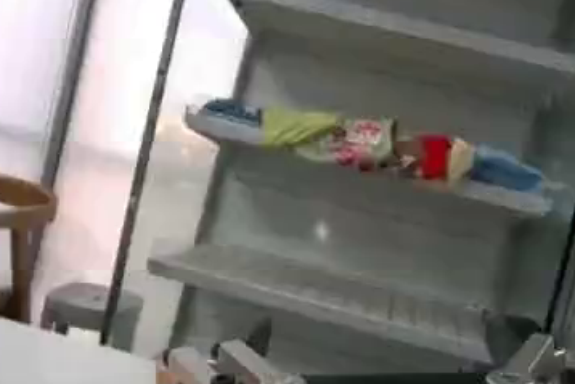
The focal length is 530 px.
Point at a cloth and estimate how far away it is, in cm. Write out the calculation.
Pixel: (291, 126)
Opposite edges: (262, 126), (336, 126)
Size in the image = 336 − 262 = 74 px
True size ≈ 17.6 cm
Depth = focal length × true size / size in the image = 530 × 17.6 / 74 = 126.1 cm
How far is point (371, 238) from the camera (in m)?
1.59
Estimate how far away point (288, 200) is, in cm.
161.3
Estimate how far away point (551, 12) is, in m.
1.56
